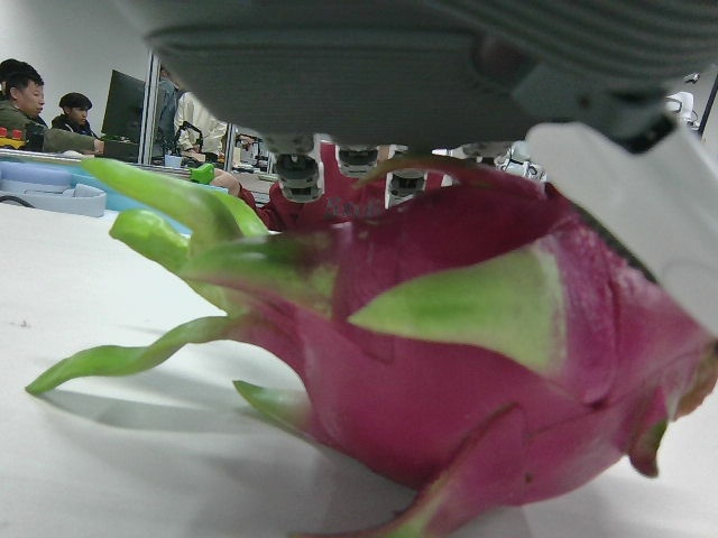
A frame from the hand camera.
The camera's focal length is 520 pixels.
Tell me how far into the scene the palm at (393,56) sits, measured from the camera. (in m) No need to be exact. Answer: 0.08 m.
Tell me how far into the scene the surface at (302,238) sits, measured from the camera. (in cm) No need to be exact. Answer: 15 cm.
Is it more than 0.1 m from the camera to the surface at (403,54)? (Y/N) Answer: N.
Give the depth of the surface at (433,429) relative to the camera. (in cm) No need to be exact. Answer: 13 cm.
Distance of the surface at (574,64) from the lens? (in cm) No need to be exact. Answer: 7 cm.
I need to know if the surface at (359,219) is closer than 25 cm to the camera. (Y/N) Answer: Y.
